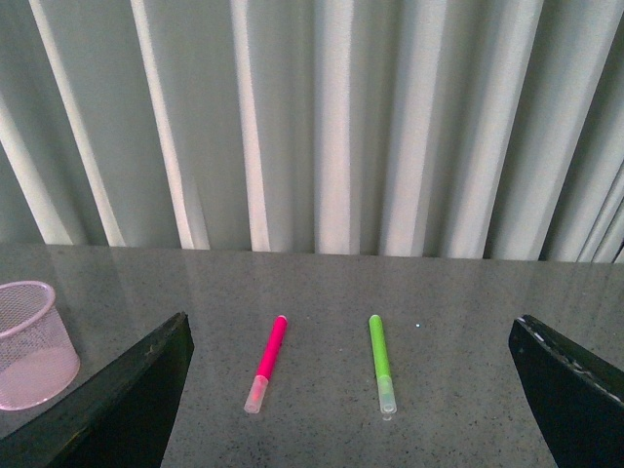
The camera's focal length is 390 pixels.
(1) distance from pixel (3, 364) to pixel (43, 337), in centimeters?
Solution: 3.6 cm
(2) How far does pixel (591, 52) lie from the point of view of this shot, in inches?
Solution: 18.3 in
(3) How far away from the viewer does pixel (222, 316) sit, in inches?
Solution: 20.4 in
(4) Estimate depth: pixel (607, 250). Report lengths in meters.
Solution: 0.608 m
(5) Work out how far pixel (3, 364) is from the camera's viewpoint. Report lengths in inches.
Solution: 13.7 in
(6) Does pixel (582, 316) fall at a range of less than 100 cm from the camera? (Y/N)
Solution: Y
